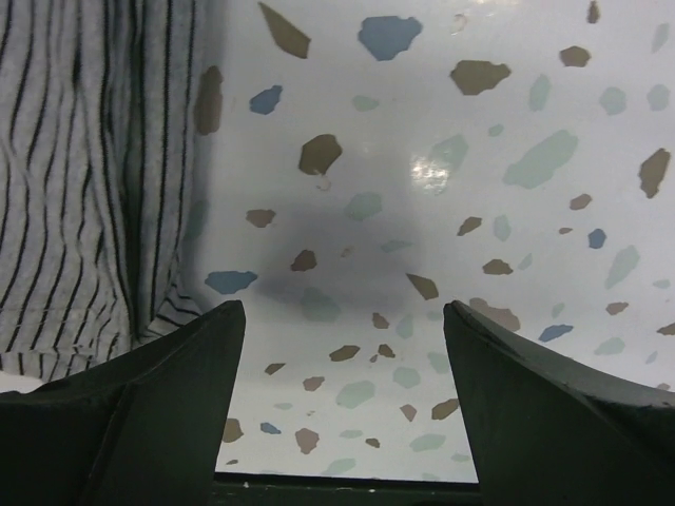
**What's the sideways correction so the jaws line up with the striped fabric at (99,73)?
A) right: 64 millimetres
B) left: 64 millimetres**
B)

**Teleop check — nudging the hand 40 millimetres forward, would it still be short of the striped fabric?
A) No
B) Yes**
A)

